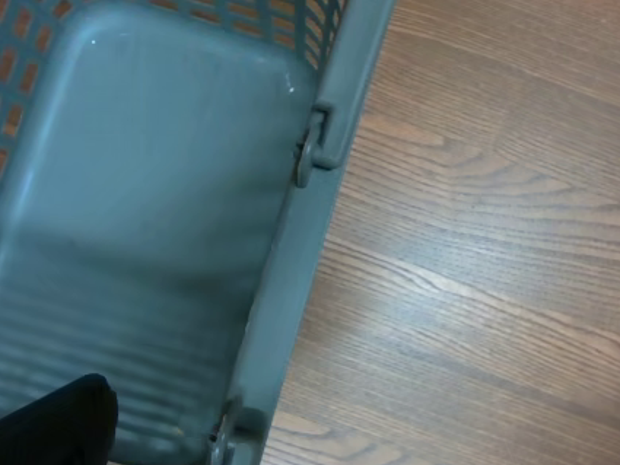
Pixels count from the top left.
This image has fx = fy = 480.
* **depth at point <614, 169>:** 42cm
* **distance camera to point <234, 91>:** 42cm
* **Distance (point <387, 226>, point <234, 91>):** 18cm
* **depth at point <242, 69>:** 43cm
